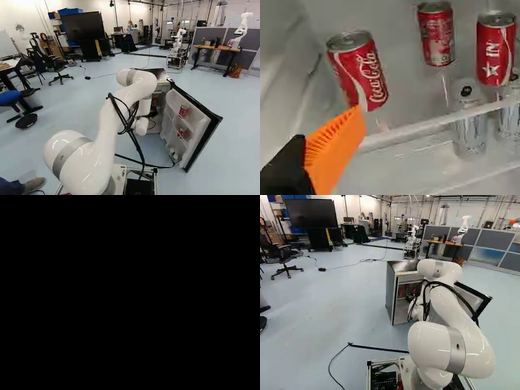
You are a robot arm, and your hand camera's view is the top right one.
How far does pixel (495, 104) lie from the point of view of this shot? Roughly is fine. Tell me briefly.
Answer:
From the viewpoint of this photo, pixel (495, 104) is 31 centimeters away.
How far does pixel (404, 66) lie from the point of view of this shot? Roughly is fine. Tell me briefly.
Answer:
From the viewpoint of this photo, pixel (404, 66) is 55 centimeters away.
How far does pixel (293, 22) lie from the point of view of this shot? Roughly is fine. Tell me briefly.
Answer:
From the viewpoint of this photo, pixel (293, 22) is 42 centimeters away.
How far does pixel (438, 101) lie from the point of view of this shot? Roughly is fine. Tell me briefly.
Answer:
From the viewpoint of this photo, pixel (438, 101) is 61 centimeters away.
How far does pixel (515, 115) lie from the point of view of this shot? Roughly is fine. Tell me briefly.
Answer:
From the viewpoint of this photo, pixel (515, 115) is 39 centimeters away.
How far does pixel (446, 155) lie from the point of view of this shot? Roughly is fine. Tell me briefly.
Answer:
From the viewpoint of this photo, pixel (446, 155) is 50 centimeters away.
